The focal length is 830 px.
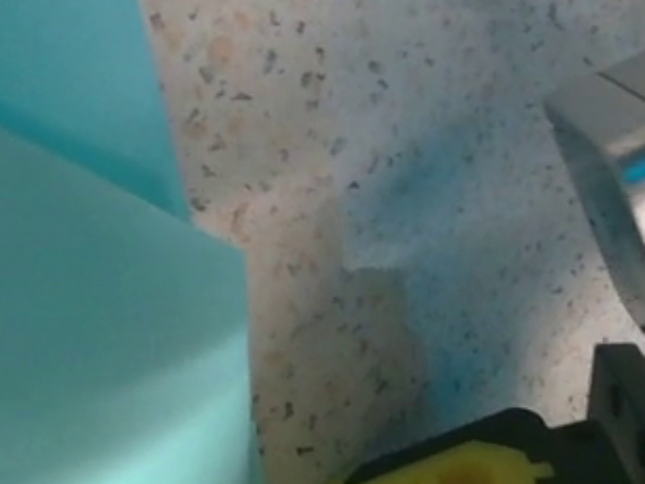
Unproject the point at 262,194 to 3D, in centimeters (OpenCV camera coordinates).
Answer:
(-0.9, -0.7, 13.0)

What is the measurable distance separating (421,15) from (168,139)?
55 millimetres

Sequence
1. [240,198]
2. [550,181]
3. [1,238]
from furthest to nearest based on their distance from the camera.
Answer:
[550,181] > [240,198] > [1,238]

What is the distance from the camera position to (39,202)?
106mm

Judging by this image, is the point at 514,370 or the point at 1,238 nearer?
the point at 1,238

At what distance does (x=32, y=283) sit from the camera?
0.352ft

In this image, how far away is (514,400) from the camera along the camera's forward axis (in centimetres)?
20.1

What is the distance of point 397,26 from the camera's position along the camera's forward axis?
0.143 metres

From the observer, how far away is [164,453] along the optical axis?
127 millimetres

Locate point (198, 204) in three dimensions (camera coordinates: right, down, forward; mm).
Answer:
(-18, -5, 122)

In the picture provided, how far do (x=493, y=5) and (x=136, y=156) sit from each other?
82 millimetres

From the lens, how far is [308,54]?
0.130m

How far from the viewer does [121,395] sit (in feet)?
0.394

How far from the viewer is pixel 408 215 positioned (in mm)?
156

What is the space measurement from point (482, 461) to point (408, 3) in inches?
3.18

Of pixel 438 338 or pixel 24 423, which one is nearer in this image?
pixel 24 423

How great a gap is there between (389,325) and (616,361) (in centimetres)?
4.6

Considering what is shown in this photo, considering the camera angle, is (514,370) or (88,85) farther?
(514,370)

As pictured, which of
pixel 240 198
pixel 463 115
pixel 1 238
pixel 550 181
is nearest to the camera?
pixel 1 238

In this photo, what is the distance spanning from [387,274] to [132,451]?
5.7cm

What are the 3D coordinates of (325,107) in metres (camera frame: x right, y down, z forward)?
(0.001, -0.022, 0.135)

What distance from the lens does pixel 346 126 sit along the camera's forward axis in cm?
14.0
